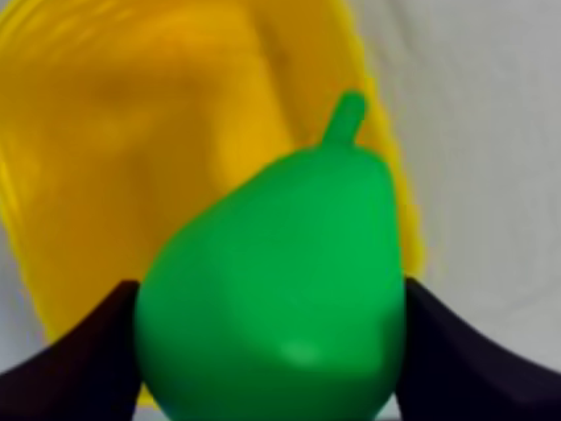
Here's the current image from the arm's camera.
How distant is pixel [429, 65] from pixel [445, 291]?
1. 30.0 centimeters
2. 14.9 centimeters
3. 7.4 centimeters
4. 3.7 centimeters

2.

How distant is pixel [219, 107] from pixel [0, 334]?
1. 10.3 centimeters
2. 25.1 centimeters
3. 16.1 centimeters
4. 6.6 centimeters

2.

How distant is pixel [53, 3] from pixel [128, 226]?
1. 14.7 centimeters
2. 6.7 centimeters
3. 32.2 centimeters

1.

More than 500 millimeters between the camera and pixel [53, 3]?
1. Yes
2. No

2.

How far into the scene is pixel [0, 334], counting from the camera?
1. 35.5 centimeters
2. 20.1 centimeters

1.

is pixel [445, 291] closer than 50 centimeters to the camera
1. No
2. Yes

2.

